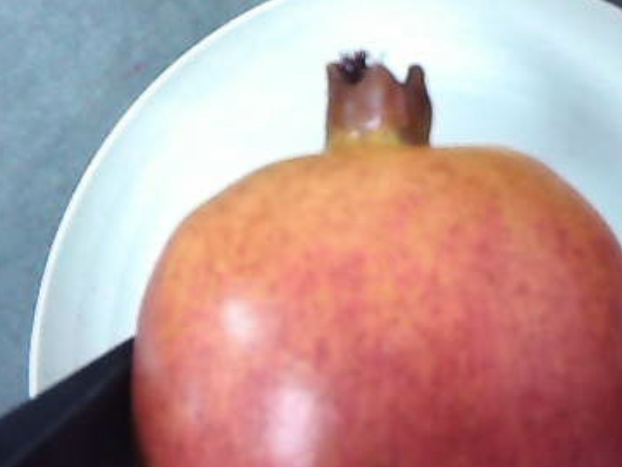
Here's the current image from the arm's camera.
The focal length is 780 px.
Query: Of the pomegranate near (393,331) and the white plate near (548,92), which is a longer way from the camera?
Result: The white plate, it's more distant.
